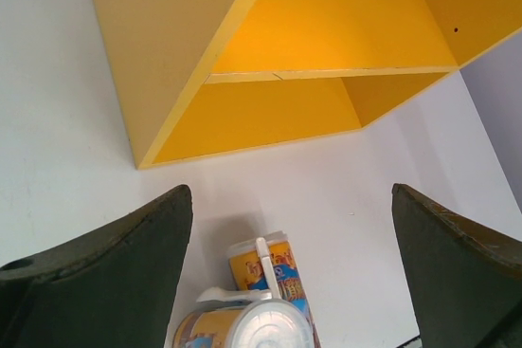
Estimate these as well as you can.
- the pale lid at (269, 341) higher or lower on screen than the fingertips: lower
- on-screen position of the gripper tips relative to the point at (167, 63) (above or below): below
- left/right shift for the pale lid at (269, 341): 16 mm left
